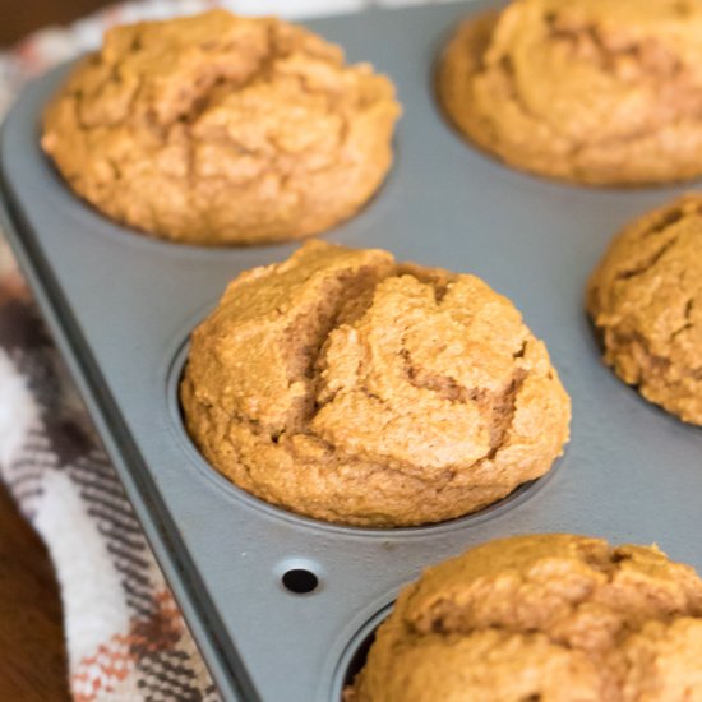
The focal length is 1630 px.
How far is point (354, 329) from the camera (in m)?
0.298
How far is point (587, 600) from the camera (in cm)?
26.0
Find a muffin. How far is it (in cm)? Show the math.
Pixel: (372, 391)
Opposite edges: (188, 364), (567, 418)
Span in the image = √((567 − 188)² + (418 − 364)²) = 383 px
Actual span ≈ 7.0 cm
Distance = focal length × actual span ÷ span in the image = 1630 × 7.0 ÷ 383 = 29.8 cm
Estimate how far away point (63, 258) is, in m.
0.343
